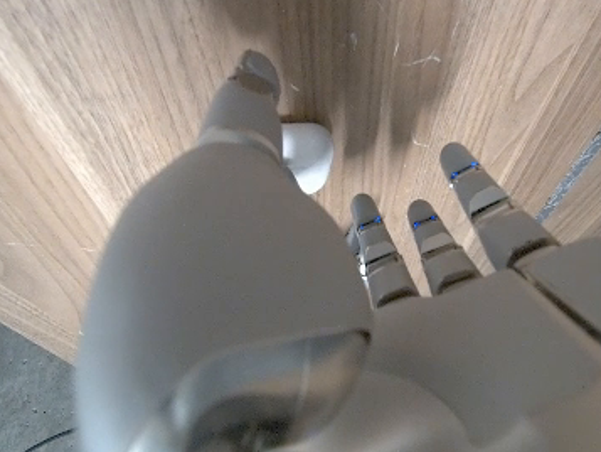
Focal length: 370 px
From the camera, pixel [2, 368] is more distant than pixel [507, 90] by 87.1 cm.
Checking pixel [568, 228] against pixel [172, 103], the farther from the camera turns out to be pixel [568, 228].
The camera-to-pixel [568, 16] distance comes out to 18.3 cm.
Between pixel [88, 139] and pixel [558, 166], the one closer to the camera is pixel [88, 139].
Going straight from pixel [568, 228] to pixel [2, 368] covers 134.3 cm.
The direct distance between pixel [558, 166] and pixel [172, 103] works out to 30.0 cm.
